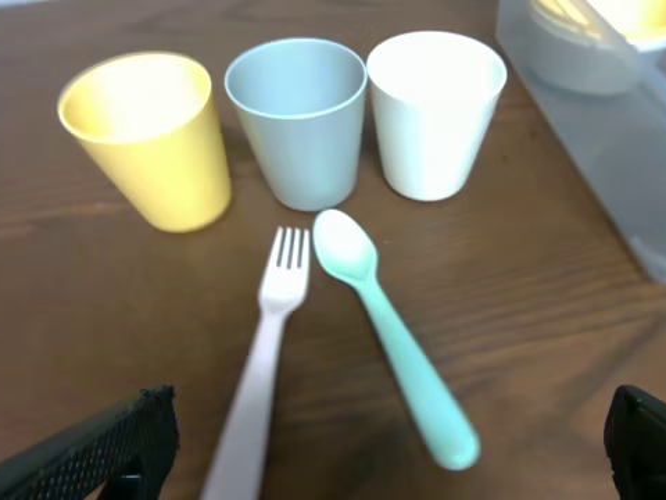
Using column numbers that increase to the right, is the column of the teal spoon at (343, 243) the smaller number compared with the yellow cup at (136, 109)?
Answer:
No
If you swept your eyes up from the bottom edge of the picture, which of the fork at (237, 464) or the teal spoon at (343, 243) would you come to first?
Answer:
The fork
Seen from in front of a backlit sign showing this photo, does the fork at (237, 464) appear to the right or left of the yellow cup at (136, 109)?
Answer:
Right
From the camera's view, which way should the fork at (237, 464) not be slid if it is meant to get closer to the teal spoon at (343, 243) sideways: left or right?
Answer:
Left
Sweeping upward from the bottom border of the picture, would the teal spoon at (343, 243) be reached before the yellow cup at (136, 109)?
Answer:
Yes
